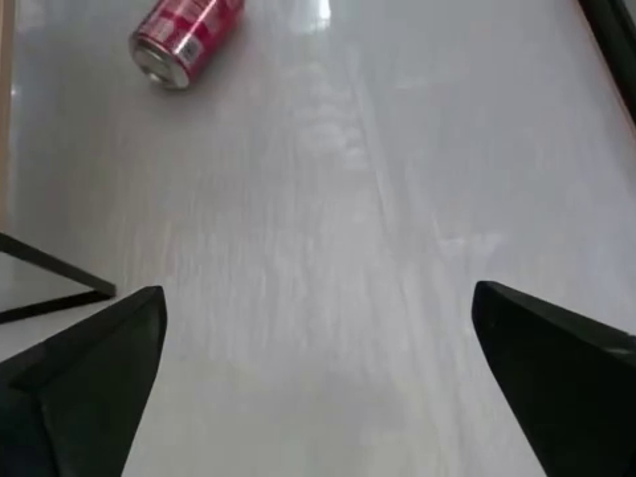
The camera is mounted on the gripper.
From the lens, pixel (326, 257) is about 14.1 inches away.
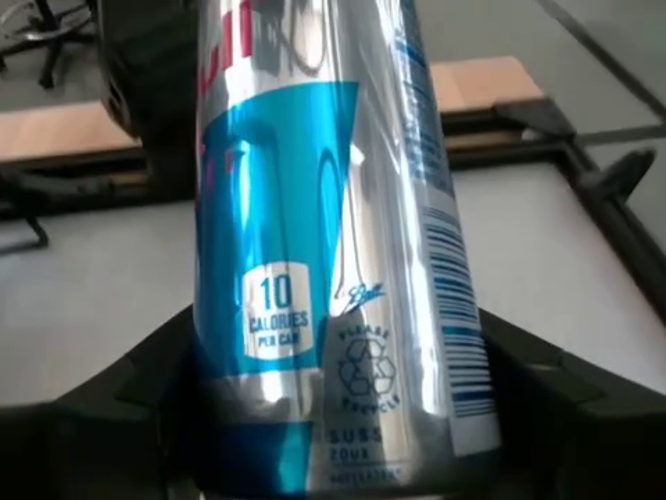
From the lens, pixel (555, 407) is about 2.9 inches away.
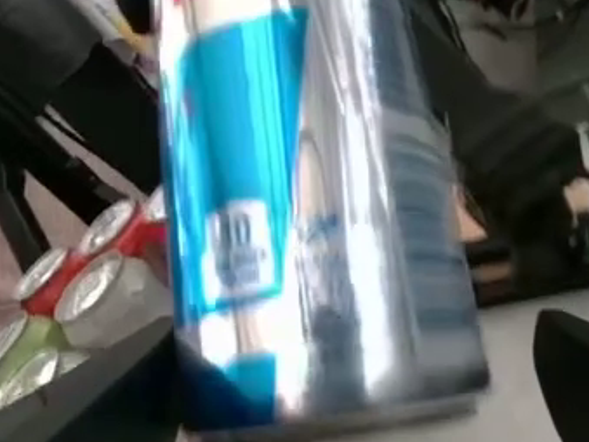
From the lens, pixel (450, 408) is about 3.2 inches away.
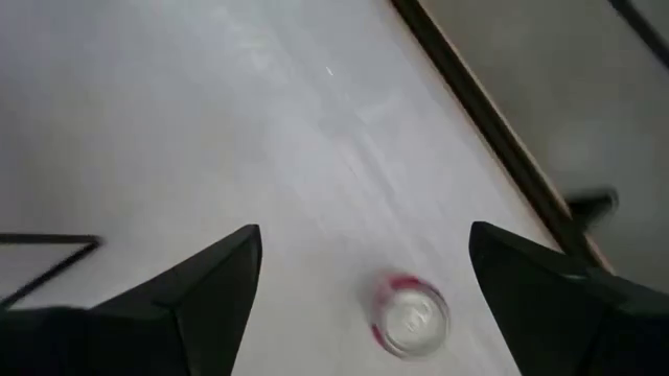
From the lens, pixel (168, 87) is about 16.7 inches away.
